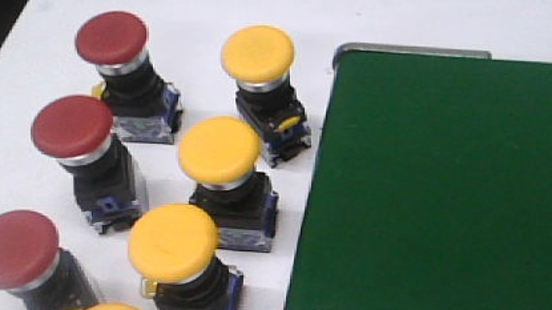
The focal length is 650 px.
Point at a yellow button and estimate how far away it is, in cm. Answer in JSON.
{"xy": [257, 55], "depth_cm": 33.3}
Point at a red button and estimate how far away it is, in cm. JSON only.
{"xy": [12, 253], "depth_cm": 27.9}
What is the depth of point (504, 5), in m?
0.450
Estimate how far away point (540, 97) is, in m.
0.315
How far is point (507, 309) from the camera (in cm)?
26.0
